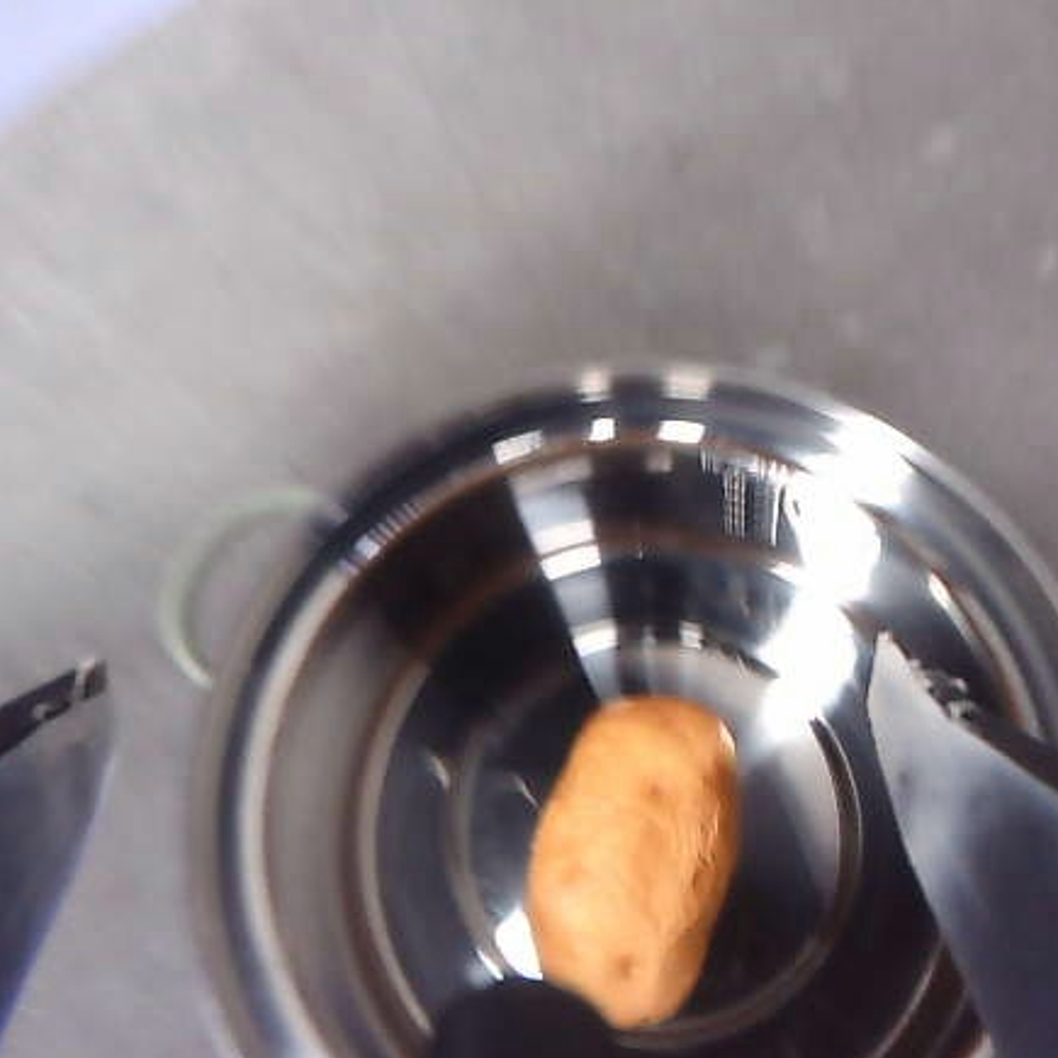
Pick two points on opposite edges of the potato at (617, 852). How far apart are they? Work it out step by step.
Real size ≈ 5.5 cm
Endpoints: (537, 826), (725, 887)
Apparent size = √((725 − 537)² + (887 − 826)²) = 198 px
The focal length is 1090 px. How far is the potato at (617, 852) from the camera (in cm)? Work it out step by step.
Depth = focal length × real size ÷ apparent size = 1090 × 5.5 ÷ 198 = 30.3 cm
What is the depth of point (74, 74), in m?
0.674
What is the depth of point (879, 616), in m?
0.333
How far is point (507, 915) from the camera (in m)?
0.363
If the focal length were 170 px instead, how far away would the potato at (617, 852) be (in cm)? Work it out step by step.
Depth = focal length × real size ÷ apparent size = 170 × 5.5 ÷ 198 = 4.7 cm
